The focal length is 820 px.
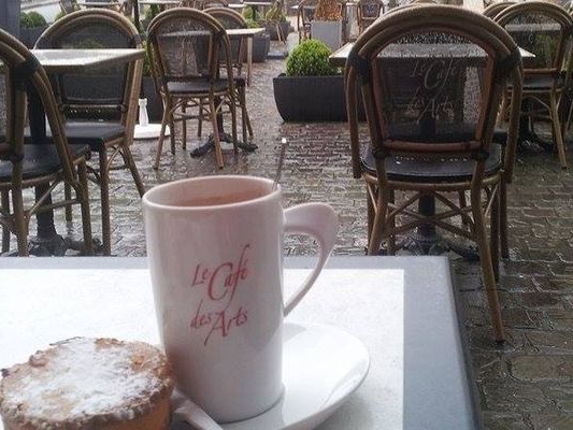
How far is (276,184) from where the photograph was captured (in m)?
0.60

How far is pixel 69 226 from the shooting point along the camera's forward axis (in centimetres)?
403

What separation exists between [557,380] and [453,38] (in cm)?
102

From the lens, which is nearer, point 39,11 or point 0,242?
point 0,242

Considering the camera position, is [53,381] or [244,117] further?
[244,117]

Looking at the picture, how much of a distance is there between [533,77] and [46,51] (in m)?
2.96

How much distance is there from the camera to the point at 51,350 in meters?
0.55

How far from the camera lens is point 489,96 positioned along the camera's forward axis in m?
2.31

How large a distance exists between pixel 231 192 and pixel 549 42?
4.60m

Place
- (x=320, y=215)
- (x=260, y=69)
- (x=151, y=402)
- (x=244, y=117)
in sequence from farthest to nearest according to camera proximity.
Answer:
(x=260, y=69)
(x=244, y=117)
(x=320, y=215)
(x=151, y=402)

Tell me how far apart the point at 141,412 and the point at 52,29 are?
3616mm

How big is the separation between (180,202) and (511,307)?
95.0 inches

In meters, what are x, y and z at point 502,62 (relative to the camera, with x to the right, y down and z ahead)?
(0.59, -0.41, 2.24)

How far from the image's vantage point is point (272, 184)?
0.61 metres

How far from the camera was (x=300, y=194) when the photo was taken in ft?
14.7

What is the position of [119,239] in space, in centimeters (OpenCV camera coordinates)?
(-76, 11, 374)

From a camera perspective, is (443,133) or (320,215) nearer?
(320,215)

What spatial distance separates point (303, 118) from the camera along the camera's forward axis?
6967mm

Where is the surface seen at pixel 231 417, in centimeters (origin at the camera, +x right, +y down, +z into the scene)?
(-4, 14, 58)

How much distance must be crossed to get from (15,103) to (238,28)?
4.42m

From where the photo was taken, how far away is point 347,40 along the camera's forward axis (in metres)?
10.8

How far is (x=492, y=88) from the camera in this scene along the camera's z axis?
229cm

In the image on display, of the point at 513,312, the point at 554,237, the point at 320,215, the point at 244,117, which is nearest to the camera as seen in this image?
the point at 320,215
